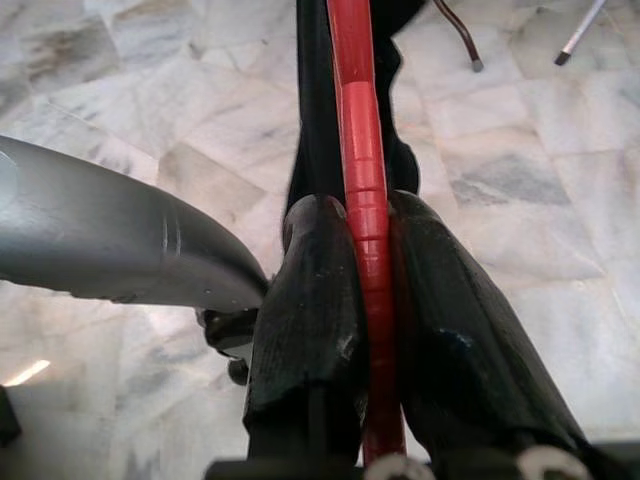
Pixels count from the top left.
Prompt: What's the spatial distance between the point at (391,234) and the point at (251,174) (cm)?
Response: Around 97.3 cm, point to point.

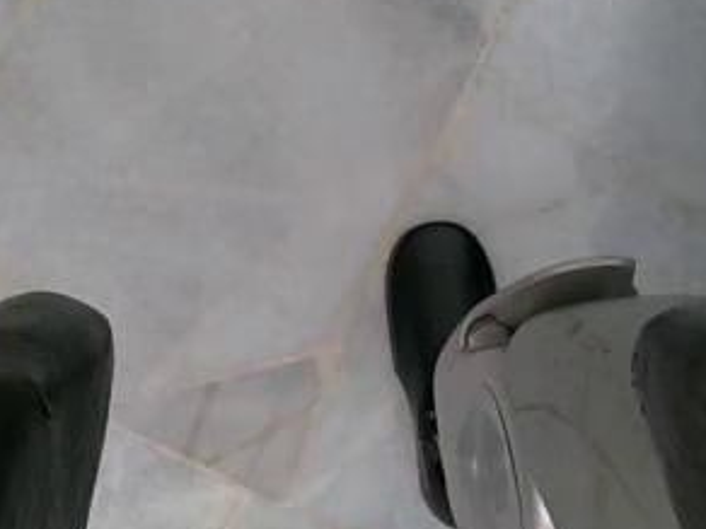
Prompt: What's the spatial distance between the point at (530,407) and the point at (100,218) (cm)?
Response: Around 40.3 cm, point to point.

